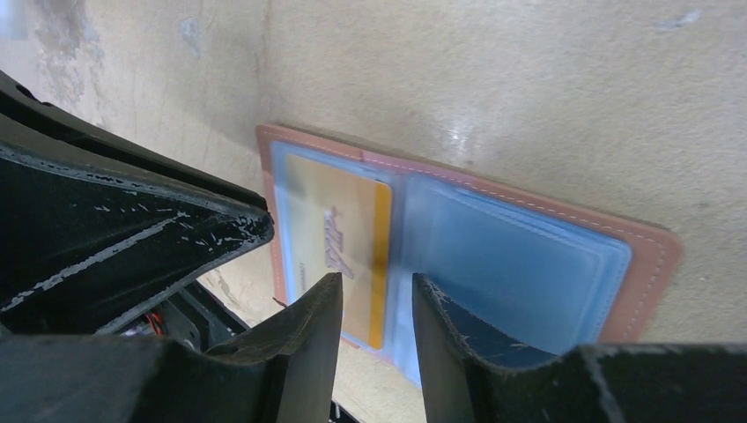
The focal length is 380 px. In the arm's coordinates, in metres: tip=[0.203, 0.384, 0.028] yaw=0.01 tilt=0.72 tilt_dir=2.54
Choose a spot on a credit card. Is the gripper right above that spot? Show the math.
Credit card: pixel (339, 238)
Spot straight below the gripper: (393, 270)
Offset right in the image ~ -0.029 m
Offset up in the image ~ 0.006 m
Image right, in the arm's axes = (cos(yaw), sin(yaw)) = (cos(0.01), sin(0.01)) = (1.000, 0.010)
Image up, in the arm's axes = (-sin(yaw), cos(yaw)) = (-0.010, 1.000)
Move = offset right * image right + offset up * image up = -0.029 * (1.000, 0.010) + 0.006 * (-0.010, 1.000) = (-0.029, 0.006) m
Goal = tip + move = (0.203, 0.384) + (-0.029, 0.006) = (0.174, 0.390) m
Length of the move = sqrt((-0.029)**2 + 0.006**2) = 0.030 m
Lined up (within 0.02 m)? 0.030 >= 0.02, so no
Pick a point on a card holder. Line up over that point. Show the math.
Card holder: pixel (520, 247)
Spot straight below the gripper: (393, 270)
Offset right in the image ~ 0.048 m
Offset up in the image ~ 0.028 m
Image right, in the arm's axes = (cos(yaw), sin(yaw)) = (cos(0.01), sin(0.01)) = (1.000, 0.010)
Image up, in the arm's axes = (-sin(yaw), cos(yaw)) = (-0.010, 1.000)
Move = offset right * image right + offset up * image up = 0.048 * (1.000, 0.010) + 0.028 * (-0.010, 1.000) = (0.048, 0.028) m
Goal = tip + move = (0.203, 0.384) + (0.048, 0.028) = (0.251, 0.412) m
Length of the move = sqrt(0.048**2 + 0.028**2) = 0.056 m
Lined up before the move (within 0.02 m)? 0.056 >= 0.02, so no
